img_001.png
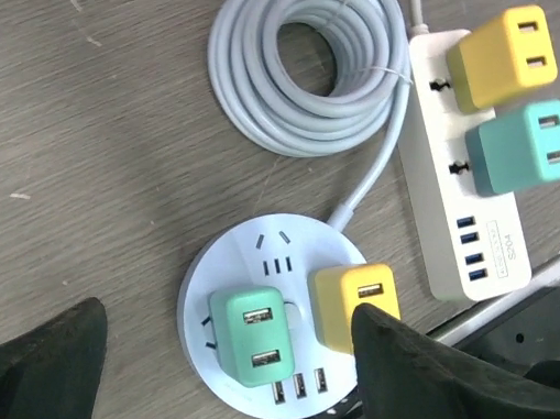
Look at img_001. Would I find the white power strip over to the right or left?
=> right
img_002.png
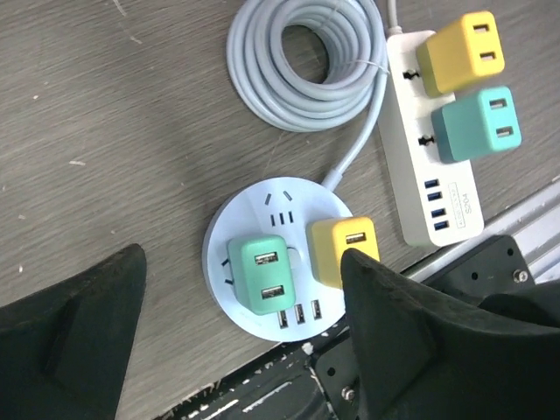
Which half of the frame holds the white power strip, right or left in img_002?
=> right
